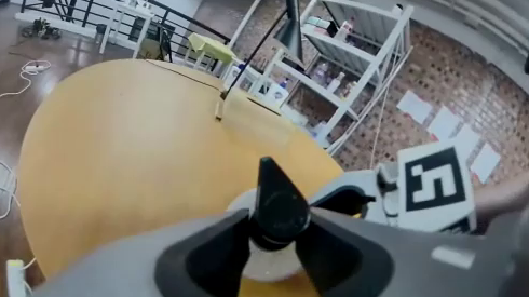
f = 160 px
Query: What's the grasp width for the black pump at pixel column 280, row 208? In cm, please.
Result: 3.2
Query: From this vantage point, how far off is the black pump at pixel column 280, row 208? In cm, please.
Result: 9.0
